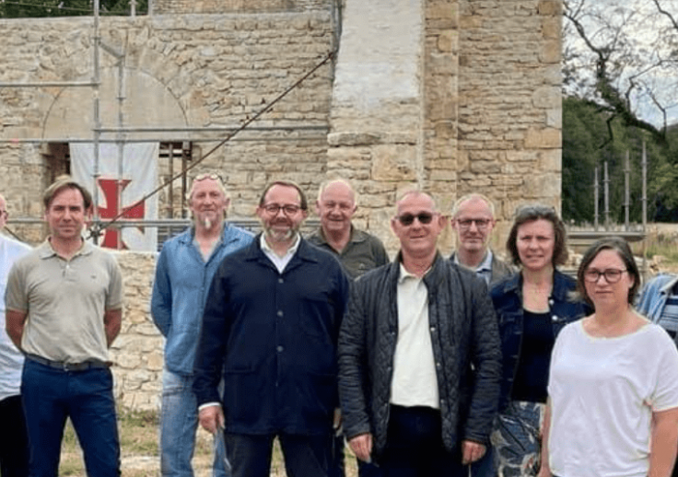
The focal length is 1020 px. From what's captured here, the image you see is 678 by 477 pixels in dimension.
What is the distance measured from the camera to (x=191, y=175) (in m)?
12.4

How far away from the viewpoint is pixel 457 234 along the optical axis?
14.0 ft

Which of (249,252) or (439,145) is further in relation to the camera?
(439,145)

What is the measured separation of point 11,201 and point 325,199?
835 cm

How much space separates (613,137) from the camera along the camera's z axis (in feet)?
94.7

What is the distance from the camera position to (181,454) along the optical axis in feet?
15.2

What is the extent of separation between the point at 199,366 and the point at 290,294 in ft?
1.58

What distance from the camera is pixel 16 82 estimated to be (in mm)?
11978

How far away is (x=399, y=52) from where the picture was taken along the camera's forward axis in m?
8.82

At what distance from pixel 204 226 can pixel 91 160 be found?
765 centimetres

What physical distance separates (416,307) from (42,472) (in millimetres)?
1760

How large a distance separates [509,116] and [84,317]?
7842 mm

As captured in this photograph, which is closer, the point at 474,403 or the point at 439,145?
the point at 474,403

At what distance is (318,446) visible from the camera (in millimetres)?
3977

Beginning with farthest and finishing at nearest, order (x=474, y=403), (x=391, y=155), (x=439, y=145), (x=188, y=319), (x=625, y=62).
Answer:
(x=625, y=62), (x=439, y=145), (x=391, y=155), (x=188, y=319), (x=474, y=403)

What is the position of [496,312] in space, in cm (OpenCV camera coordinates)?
(57, 27, 377)

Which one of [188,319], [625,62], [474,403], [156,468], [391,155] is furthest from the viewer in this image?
[625,62]

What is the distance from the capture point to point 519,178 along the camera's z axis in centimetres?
1128

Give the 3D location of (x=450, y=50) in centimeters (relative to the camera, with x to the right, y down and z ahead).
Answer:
(117, -201, 1106)

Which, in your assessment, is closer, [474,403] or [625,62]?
[474,403]

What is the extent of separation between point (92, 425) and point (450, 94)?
747 cm

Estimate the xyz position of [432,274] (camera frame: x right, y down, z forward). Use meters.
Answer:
(0.33, 0.13, 3.69)

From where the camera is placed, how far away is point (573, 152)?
3125 cm
